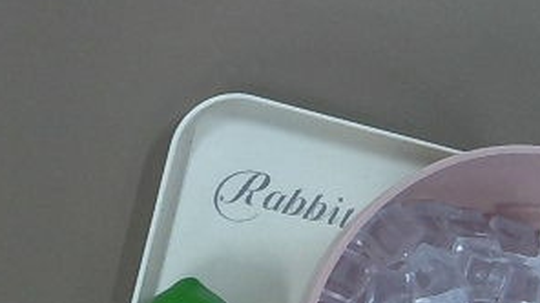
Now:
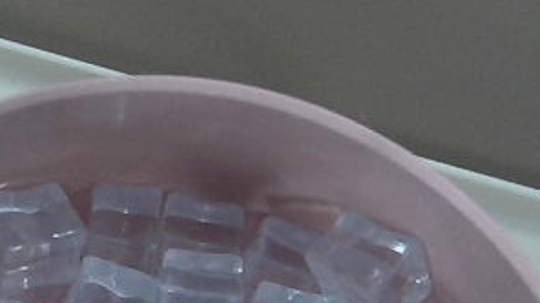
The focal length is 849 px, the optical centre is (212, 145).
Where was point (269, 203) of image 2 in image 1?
[496, 207]
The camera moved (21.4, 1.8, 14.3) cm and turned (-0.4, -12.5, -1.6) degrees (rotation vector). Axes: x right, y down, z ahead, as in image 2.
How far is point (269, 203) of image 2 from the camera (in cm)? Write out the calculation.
Same point in image 1: (496, 207)
Lens distortion: small
With the camera's turn undone = (496, 207) rotated by (0.4, 12.5, 1.6) degrees = (720, 219)
Disparity in x = 720 - 269 = 451 px
Pixels from centre = 720 - 212 = 508 px
Depth = (focal length * move right - pixels from centre * move ahead) / disparity = (849 * 21.4 - 508 * 14.3) / 451 = (18168.6 - 7264.4) / 451 = 10904.2 / 451 = 24.2 cm
